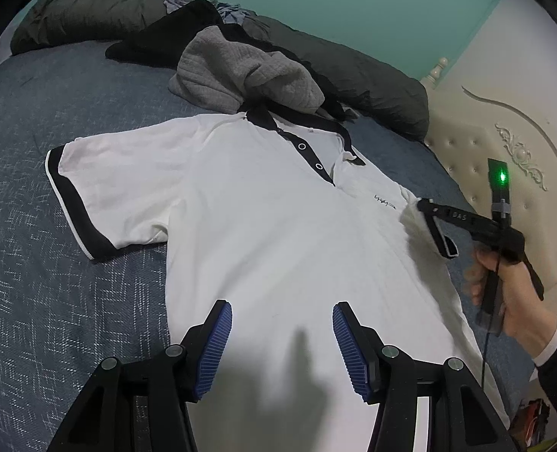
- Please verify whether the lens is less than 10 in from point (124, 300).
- yes
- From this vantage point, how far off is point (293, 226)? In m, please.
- 0.258 m from the camera.
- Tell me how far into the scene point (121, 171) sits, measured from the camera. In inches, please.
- Point (121, 171) sits about 7.3 in away.
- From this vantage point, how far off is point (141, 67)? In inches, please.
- Roughly 15.5 in from the viewpoint.
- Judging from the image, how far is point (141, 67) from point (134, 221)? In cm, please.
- ~49.4 cm
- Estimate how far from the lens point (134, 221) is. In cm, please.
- It's roughly 16.3 cm from the lens.
